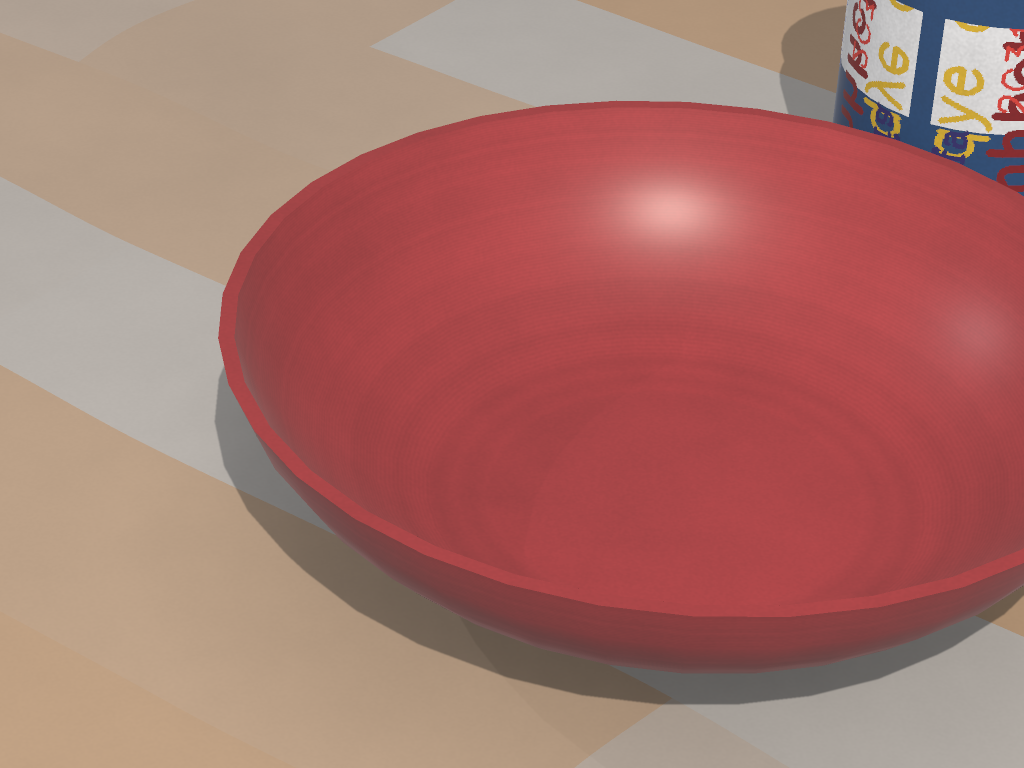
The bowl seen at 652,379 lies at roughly 0.550 m from the camera.
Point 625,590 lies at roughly 0.491 m from the camera.
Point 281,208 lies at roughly 0.523 m from the camera.
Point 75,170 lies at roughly 0.623 m from the camera.
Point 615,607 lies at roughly 0.422 m from the camera.
